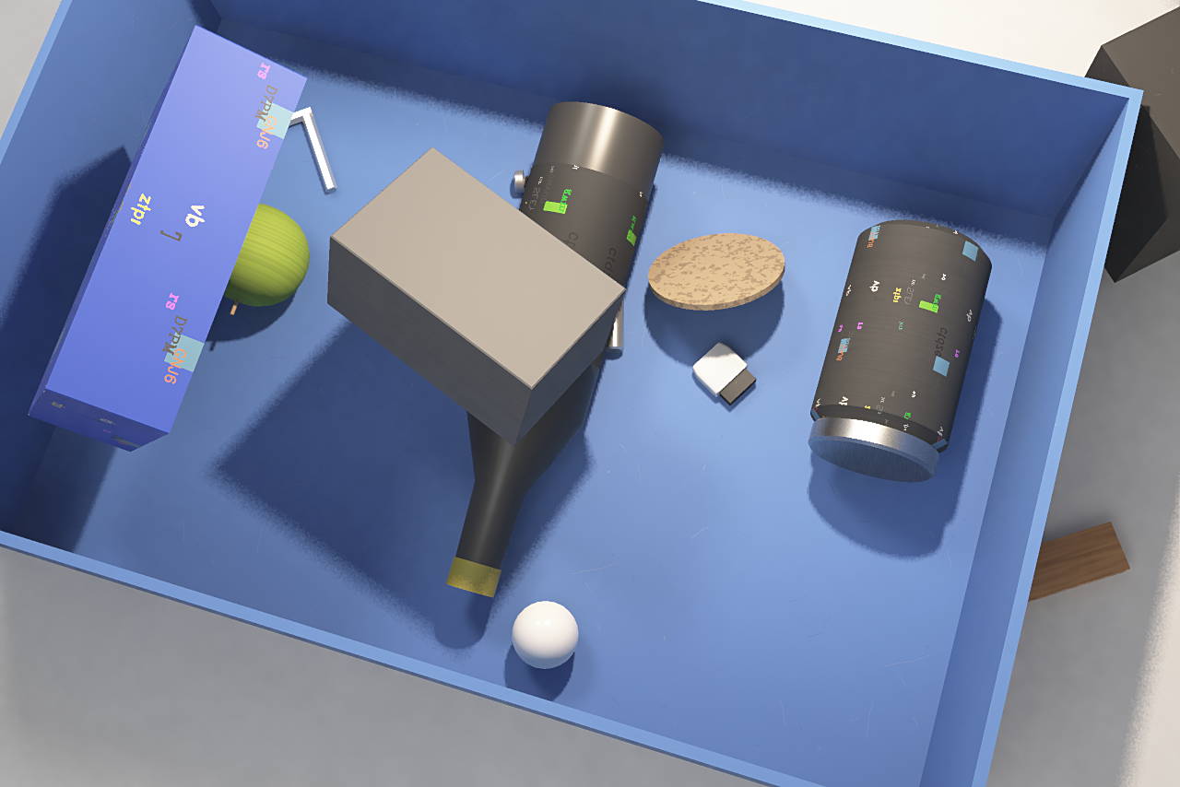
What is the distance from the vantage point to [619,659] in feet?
2.788

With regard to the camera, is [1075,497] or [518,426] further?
[1075,497]

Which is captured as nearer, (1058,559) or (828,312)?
(1058,559)

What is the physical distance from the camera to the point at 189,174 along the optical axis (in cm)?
72.2

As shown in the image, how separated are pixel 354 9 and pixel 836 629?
502 millimetres

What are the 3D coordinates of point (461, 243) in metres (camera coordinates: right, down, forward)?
(-0.070, -0.082, 0.764)

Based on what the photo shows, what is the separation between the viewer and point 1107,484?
857 millimetres

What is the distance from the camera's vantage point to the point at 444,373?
779mm

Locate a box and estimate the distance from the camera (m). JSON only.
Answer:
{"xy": [169, 245], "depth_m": 0.714}

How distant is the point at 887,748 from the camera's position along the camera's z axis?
823mm

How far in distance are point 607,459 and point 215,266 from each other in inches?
11.09

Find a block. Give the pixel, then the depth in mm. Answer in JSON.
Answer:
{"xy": [1077, 560], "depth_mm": 831}

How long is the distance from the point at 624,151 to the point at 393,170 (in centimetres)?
18.6

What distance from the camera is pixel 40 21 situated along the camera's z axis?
3.301 ft

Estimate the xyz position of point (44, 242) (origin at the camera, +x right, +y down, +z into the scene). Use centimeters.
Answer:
(-33.1, -9.2, 84.9)

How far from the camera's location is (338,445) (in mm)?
900

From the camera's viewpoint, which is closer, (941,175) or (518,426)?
(518,426)

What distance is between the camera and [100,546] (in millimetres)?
895

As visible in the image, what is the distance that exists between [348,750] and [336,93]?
1.449 feet
